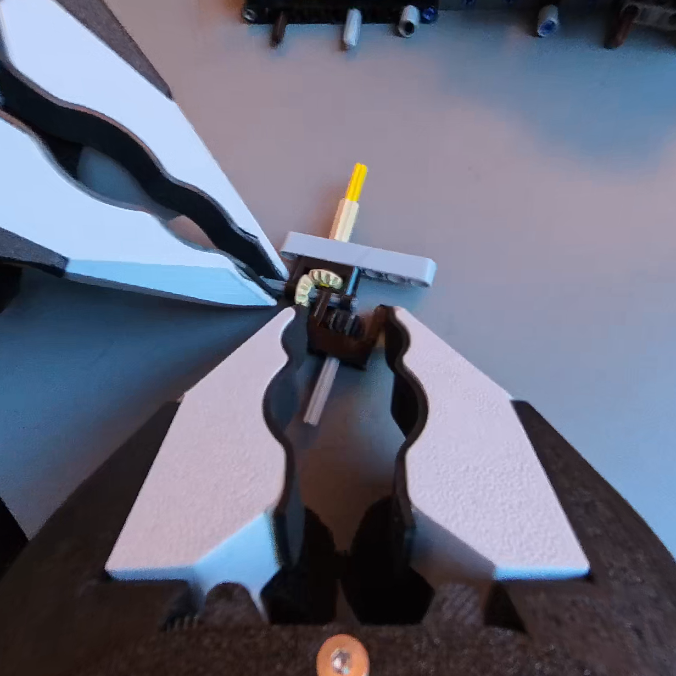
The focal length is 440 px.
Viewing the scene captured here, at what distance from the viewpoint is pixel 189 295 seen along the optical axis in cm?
14.3

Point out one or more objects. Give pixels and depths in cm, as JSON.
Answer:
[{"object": "small assembly", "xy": [336, 288], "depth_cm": 15.6}, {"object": "table", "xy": [622, 231], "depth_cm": 15.5}]

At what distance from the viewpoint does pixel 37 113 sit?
0.410ft

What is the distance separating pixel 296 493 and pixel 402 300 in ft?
0.314

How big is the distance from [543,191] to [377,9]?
0.110 meters

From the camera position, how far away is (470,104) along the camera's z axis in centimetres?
18.2

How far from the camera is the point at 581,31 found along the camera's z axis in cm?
18.6

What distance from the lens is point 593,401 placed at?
13.8cm

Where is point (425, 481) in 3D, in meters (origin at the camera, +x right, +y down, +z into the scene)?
(0.016, 0.025, 0.075)

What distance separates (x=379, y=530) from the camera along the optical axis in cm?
13.4

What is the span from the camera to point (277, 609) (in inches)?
5.14

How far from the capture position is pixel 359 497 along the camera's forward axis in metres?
0.138

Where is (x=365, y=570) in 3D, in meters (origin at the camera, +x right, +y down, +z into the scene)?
(0.009, 0.072, 0.131)
